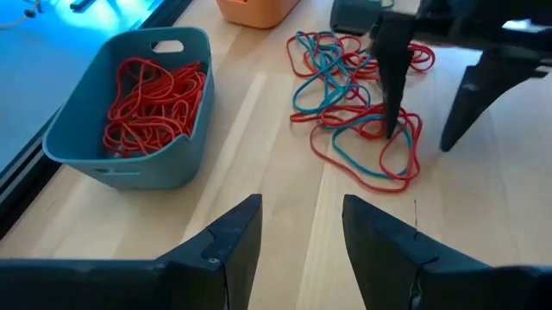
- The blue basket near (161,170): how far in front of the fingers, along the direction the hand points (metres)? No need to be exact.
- The blue basket near (161,170): 0.09 m.
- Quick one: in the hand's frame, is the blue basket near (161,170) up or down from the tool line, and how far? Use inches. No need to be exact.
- Move 1 in down.
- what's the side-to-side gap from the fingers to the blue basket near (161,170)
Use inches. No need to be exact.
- About 4 in to the left, I think.
